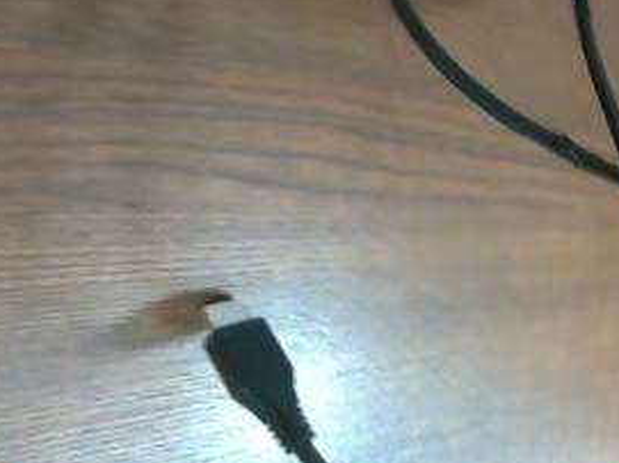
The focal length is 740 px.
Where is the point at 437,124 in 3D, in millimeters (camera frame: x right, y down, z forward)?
(50, -42, 288)

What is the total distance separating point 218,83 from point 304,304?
0.085m

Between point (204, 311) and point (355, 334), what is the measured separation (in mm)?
70

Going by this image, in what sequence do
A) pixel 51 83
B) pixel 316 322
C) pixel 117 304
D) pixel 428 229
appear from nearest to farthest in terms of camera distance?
pixel 51 83 → pixel 117 304 → pixel 316 322 → pixel 428 229

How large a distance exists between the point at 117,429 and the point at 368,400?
4.26 inches

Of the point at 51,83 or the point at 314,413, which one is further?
the point at 314,413

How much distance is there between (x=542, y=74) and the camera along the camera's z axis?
1.068 feet

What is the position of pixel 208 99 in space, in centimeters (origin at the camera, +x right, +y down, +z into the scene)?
(-2.9, -3.9, 22.3)

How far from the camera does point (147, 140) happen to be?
0.700 ft

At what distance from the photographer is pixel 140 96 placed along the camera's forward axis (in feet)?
0.686

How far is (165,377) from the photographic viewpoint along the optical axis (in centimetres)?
23.3

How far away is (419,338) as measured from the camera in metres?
0.309

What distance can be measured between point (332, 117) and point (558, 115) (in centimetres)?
13.9

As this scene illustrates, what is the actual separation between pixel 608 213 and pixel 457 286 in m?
0.125

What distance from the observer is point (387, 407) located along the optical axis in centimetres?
30.5

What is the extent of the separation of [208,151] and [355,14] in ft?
0.234

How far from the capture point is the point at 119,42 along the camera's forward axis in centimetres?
20.2

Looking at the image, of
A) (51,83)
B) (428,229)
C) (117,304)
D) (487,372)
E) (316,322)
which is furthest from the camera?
(487,372)

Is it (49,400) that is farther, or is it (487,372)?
(487,372)

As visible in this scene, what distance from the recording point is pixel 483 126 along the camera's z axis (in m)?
0.306

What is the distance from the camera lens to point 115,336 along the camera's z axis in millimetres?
219

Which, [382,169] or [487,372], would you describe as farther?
[487,372]

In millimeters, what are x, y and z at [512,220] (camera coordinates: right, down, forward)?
(93, -5, 333)
